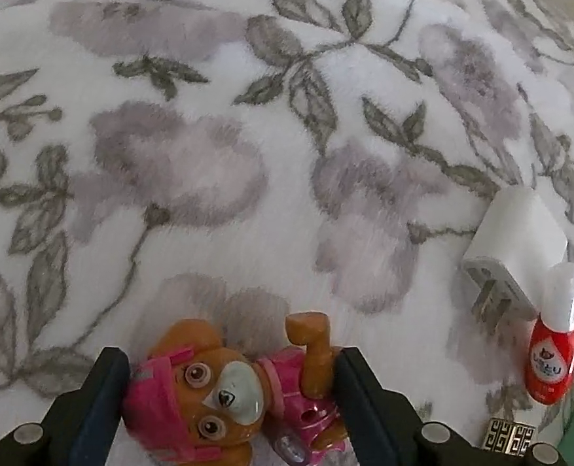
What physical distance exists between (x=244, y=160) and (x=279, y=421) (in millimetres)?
92

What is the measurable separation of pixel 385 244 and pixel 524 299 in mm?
64

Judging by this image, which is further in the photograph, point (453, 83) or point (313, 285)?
point (453, 83)

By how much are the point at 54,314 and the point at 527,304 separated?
0.18 metres

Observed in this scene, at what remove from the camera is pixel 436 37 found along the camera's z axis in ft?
0.62

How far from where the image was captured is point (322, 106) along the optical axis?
15.9 centimetres

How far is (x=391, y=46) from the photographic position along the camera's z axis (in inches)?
7.10

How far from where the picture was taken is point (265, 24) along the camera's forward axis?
151mm

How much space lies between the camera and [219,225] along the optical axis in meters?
0.14

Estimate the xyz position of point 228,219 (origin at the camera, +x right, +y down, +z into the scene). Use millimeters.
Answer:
(-21, -5, 142)

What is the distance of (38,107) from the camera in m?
0.13

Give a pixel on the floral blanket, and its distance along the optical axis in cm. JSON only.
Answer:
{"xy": [164, 98], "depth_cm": 14.4}

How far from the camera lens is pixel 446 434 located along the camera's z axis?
0.07 meters

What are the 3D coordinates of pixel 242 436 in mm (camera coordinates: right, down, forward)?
(-11, 54, 98)

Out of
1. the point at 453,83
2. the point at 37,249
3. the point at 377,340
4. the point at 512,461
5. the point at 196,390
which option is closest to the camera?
the point at 512,461

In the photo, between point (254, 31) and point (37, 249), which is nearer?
point (37, 249)

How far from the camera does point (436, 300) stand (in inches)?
6.26

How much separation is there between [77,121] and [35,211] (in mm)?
38
